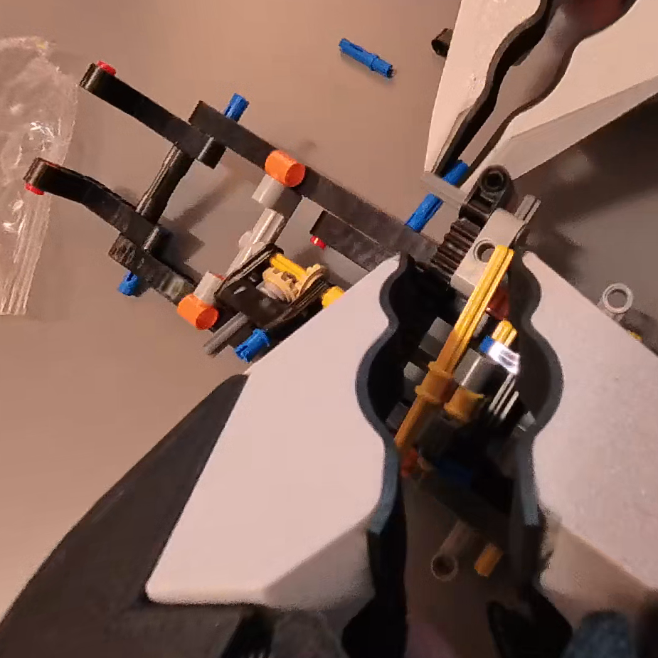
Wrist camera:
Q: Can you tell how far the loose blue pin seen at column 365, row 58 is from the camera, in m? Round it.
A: 0.23 metres.
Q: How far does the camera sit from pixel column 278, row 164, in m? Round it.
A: 0.16 metres.
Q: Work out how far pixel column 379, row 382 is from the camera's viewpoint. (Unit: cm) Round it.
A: 10 centimetres.
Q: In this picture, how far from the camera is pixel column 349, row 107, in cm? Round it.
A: 22 centimetres.
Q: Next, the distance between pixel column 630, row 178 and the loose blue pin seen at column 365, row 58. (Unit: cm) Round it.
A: 11 centimetres.
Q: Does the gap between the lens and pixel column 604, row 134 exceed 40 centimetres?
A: No.
